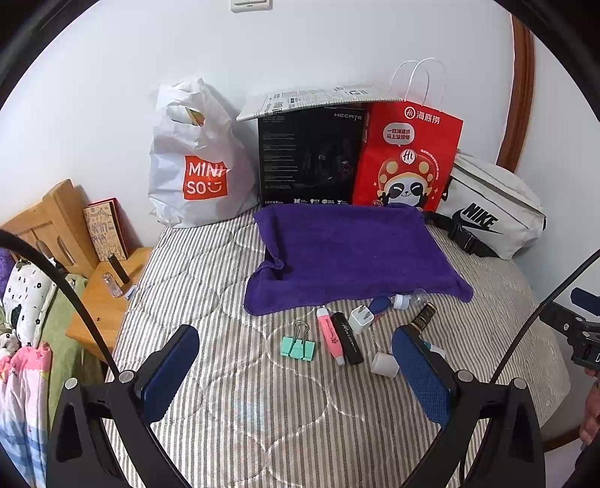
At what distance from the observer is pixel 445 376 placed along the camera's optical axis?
6.4cm

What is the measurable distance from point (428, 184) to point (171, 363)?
1.860 ft

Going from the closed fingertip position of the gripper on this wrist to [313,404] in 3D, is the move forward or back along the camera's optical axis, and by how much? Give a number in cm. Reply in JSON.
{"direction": "forward", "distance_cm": 10.6}

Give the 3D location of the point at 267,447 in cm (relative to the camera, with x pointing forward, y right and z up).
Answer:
(19.6, -3.2, -21.0)

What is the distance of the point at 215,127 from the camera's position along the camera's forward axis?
30.9cm

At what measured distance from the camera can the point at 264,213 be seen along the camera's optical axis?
442 mm

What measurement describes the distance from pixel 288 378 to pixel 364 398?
10.0cm

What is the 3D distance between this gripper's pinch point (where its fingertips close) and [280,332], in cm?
19.0

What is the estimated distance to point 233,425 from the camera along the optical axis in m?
0.212

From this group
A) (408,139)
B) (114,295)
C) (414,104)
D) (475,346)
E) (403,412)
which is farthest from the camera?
(114,295)

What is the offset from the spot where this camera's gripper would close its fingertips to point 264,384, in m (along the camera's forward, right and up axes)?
(0.124, -0.038, -0.118)

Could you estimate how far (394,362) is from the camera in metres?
0.248

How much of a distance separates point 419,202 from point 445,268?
209mm

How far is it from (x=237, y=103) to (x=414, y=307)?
1.818 ft

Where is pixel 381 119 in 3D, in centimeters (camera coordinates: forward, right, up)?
(36.2, 16.3, 27.1)

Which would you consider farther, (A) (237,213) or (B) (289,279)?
(A) (237,213)

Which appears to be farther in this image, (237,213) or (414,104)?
(237,213)

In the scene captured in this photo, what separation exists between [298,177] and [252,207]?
0.129 m

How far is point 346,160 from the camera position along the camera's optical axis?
442mm

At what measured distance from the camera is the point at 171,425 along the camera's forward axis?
0.199 meters

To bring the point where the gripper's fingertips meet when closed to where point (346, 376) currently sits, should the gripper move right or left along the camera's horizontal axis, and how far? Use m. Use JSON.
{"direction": "right", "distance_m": 0.064}

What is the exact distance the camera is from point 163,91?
257mm

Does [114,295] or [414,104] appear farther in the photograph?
[114,295]

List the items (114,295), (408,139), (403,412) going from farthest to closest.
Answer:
(114,295), (408,139), (403,412)

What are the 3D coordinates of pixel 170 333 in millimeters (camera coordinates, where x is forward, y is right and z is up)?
(296, -187, -109)

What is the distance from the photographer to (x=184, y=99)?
0.237 metres

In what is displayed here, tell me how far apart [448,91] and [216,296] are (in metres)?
0.695
